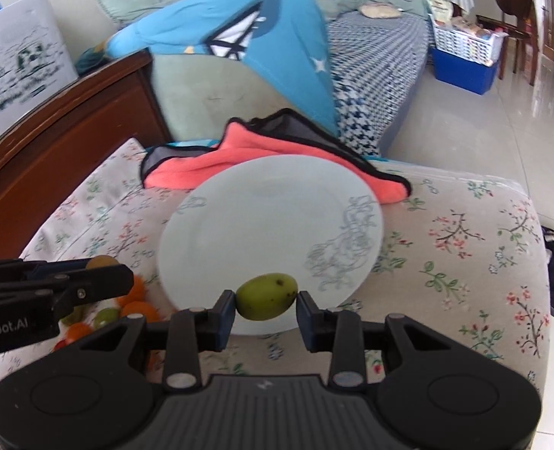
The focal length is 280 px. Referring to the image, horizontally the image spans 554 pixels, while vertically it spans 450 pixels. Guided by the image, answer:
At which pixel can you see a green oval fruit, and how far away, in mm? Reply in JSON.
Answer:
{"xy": [267, 296], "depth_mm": 130}

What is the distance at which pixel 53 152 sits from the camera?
305mm

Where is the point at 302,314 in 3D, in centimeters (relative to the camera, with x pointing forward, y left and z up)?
(11.3, -1.1, -3.7)

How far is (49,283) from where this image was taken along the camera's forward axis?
8.1 centimetres

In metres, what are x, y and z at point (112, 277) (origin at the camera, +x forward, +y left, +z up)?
(0.111, 0.074, -0.024)

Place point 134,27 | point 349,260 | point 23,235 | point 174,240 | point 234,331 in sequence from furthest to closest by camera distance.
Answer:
1. point 134,27
2. point 23,235
3. point 174,240
4. point 349,260
5. point 234,331

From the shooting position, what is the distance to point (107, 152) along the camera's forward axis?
1.282ft

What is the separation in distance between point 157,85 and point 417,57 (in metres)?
1.055

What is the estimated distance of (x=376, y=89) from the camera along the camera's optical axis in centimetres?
54.3

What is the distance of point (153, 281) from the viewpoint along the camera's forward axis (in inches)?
9.64

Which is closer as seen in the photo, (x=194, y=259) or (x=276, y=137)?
(x=194, y=259)

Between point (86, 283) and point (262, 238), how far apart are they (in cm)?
17.0

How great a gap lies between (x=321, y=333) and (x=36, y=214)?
0.421 meters

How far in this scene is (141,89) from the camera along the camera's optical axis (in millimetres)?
414

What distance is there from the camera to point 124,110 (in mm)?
397

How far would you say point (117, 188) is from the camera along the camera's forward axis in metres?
0.378

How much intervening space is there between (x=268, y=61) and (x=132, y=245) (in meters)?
0.270

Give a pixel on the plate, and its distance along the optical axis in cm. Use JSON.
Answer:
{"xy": [268, 233], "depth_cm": 25.5}

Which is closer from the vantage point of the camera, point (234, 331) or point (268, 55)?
point (234, 331)
